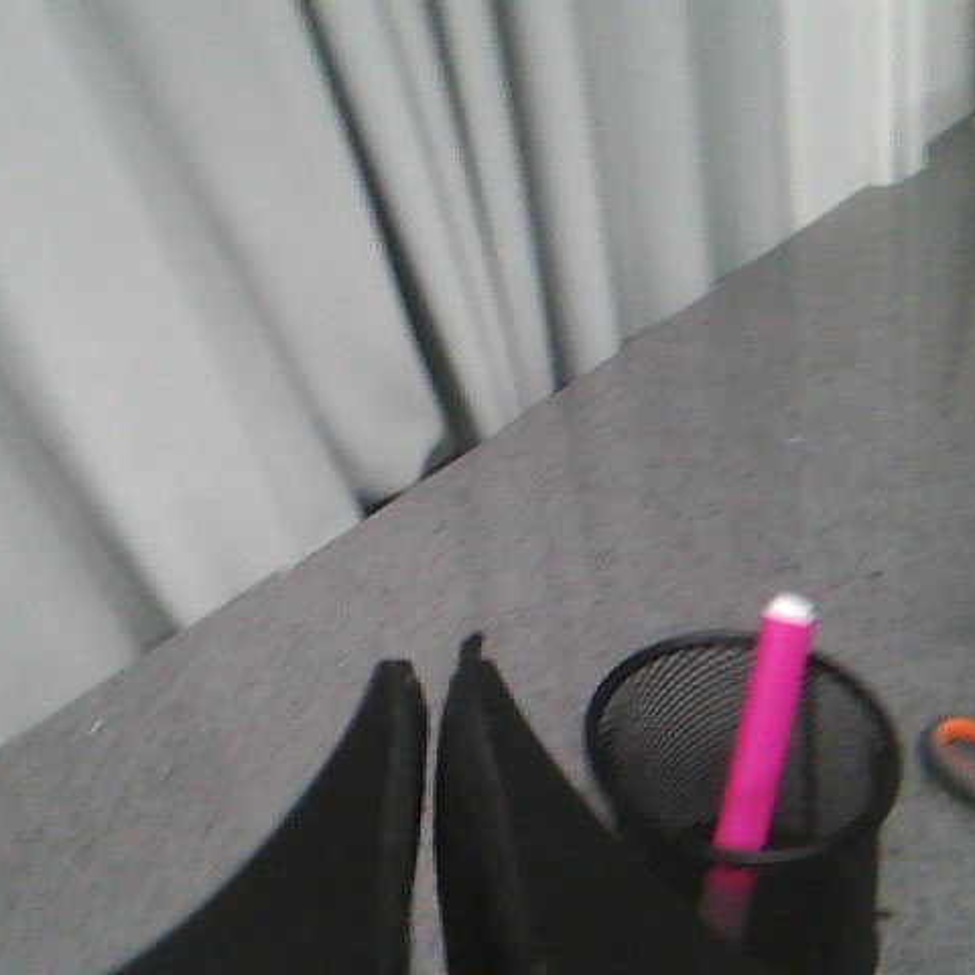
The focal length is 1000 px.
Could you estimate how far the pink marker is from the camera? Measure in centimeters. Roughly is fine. 31 centimetres
